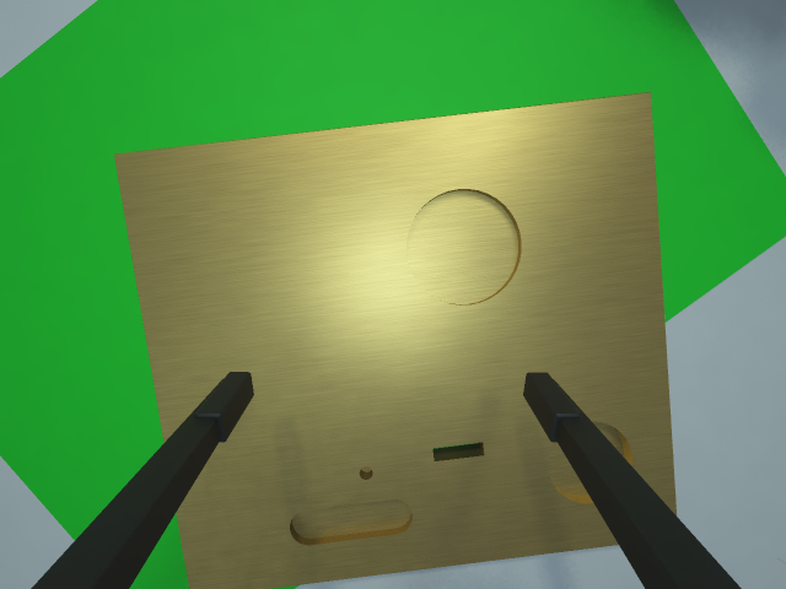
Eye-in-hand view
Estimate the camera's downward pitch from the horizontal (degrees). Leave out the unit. 86
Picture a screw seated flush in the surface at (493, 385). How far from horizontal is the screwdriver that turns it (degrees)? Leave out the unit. 90
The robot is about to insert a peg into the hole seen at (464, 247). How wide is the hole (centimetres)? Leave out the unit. 4
